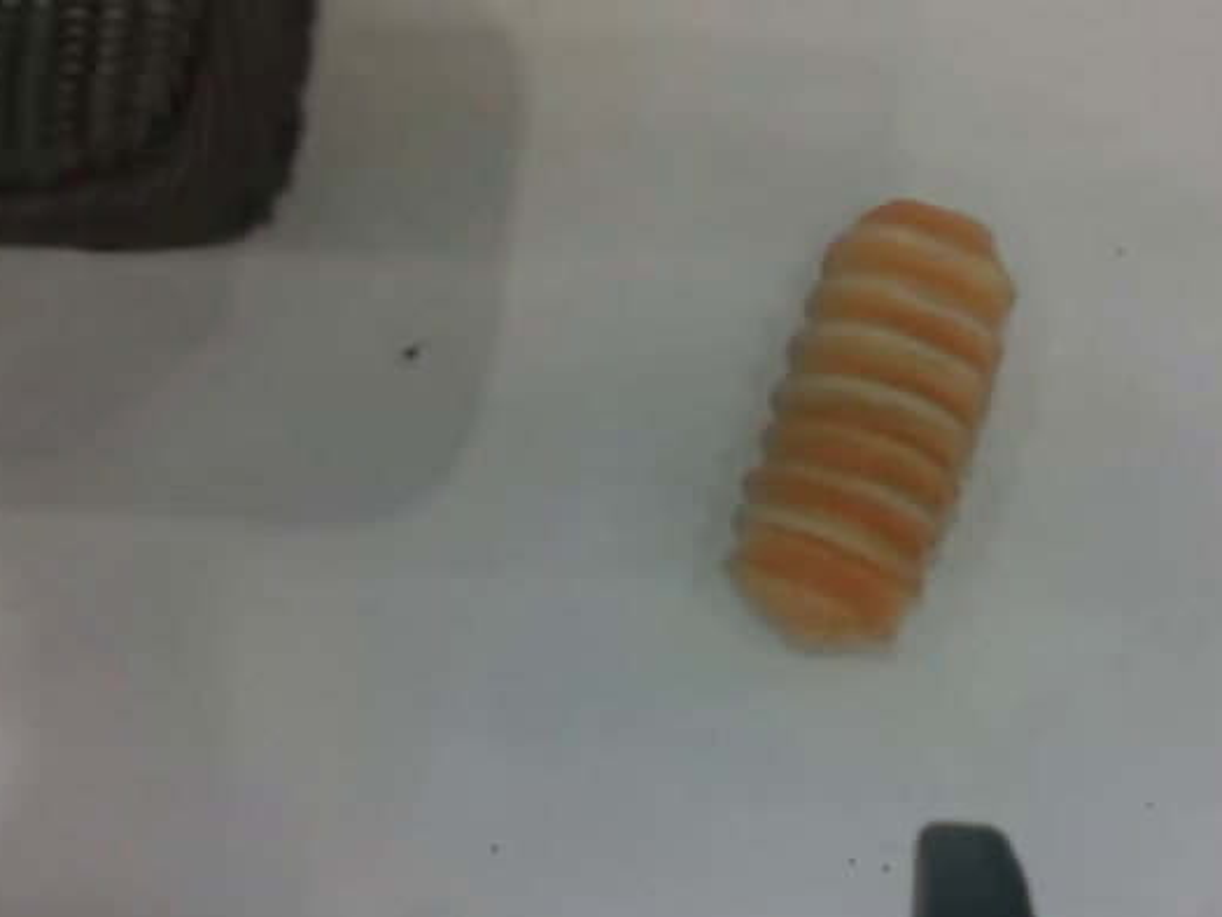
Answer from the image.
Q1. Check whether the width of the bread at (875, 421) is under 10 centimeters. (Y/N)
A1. Y

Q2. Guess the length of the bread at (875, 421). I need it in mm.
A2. Best guess, 145 millimeters.

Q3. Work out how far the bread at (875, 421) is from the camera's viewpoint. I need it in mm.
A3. It's roughly 418 millimeters from the lens.

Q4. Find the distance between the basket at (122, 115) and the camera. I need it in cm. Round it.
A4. Maybe 47 centimeters.

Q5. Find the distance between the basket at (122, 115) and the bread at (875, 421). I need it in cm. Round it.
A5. Around 27 centimeters.

